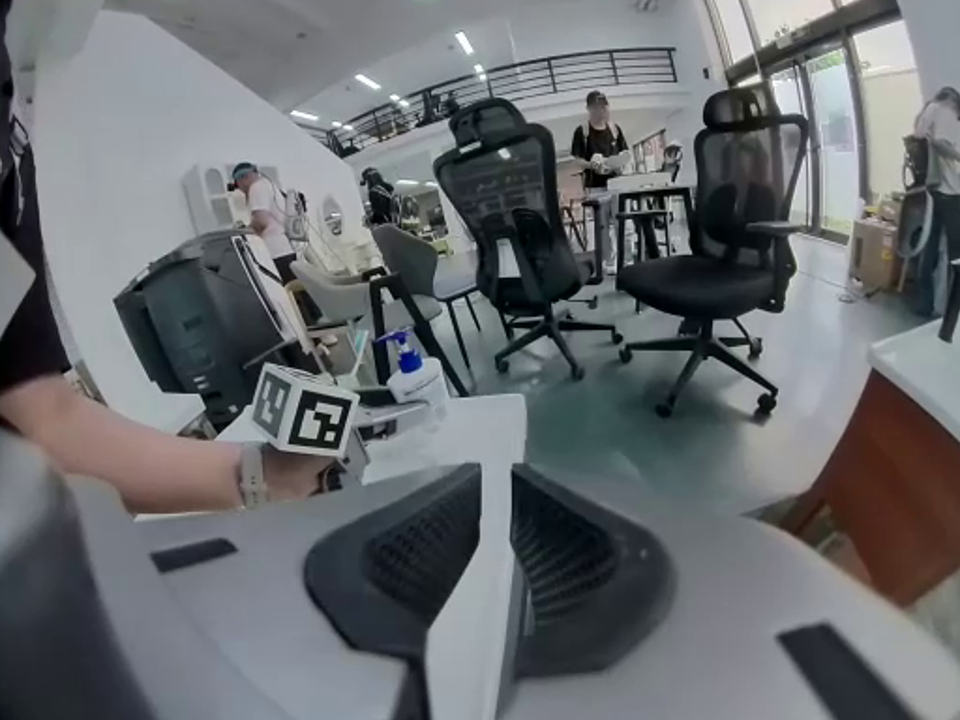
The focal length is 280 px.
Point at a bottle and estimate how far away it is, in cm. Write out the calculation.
Position in the image: (419, 381)
Endpoints: (395, 397), (429, 359)
Apparent size = sqrt((429 - 395)**2 + (397 - 359)**2) = 51 px
True size ~ 6.5 cm
Distance from the camera = focal length * true size / apparent size = 280 * 6.5 / 51 = 35.7 cm
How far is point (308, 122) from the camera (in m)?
4.68
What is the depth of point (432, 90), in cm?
476.6
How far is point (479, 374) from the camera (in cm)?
143.2
